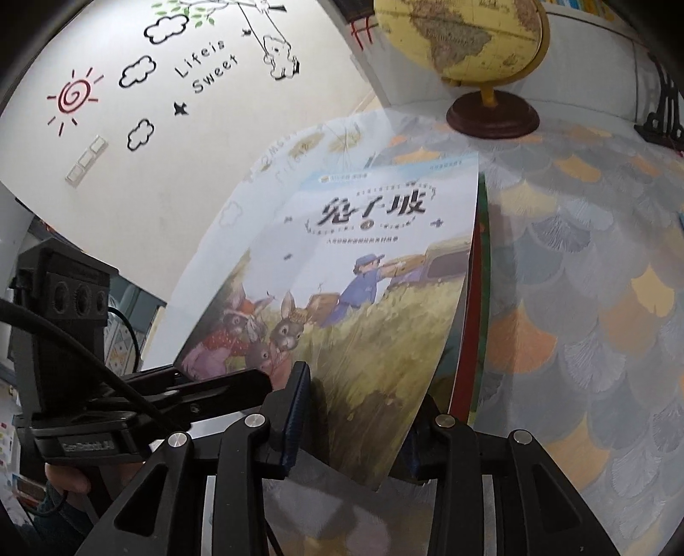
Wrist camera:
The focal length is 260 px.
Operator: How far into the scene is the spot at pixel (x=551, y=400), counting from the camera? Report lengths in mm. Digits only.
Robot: 112
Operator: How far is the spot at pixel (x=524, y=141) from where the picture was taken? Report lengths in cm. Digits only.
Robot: 20.4
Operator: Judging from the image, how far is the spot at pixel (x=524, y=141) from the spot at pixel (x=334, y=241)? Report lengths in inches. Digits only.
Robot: 10.1
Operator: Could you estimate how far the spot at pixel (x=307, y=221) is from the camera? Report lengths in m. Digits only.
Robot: 0.196
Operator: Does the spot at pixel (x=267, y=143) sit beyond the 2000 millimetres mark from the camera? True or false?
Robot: False.
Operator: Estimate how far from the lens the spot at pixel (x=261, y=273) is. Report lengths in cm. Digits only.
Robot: 18.4
